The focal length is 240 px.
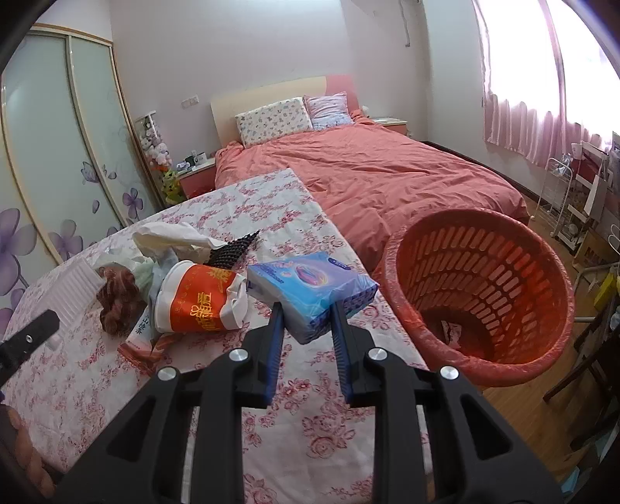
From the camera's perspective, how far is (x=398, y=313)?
0.214m

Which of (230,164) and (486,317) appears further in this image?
(230,164)

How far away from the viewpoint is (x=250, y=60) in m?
1.771

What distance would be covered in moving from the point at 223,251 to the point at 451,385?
30.6 cm

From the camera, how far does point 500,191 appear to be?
2.684 ft

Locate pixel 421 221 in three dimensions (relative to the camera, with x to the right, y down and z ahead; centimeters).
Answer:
(16.6, -4.7, 31.9)

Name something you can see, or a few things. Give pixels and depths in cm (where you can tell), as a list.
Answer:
- chair [595,366]
- brown scrunchie [116,298]: 21.8 cm
- red mesh basket [481,287]
- wire rack [561,202]
- coral cover [388,174]: 107.1 cm
- red-and-white paper cup [194,306]: 20.2 cm

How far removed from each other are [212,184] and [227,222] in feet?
6.359

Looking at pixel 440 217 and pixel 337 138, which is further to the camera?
pixel 337 138

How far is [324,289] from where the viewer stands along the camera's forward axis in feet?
0.411

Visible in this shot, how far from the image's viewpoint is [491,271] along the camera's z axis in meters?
0.336

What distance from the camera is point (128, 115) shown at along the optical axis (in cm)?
163.7

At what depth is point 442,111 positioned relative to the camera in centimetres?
227.0

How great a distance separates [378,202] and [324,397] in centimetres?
77.4

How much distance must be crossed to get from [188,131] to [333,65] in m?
1.705

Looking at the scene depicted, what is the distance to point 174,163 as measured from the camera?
215.8 centimetres

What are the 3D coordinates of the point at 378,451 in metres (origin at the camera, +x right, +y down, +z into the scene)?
(0.018, 0.051, 0.043)

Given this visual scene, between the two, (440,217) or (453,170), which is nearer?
(440,217)
